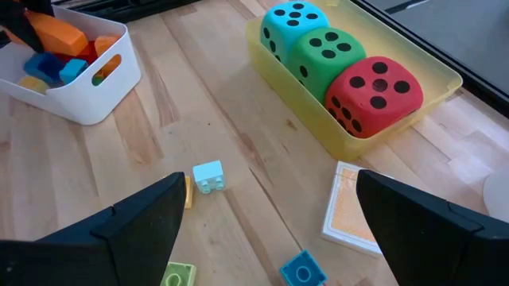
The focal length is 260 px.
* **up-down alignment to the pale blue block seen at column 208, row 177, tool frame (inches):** 3.2 down
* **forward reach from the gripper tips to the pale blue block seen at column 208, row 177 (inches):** 6.2
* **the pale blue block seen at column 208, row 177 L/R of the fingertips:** left
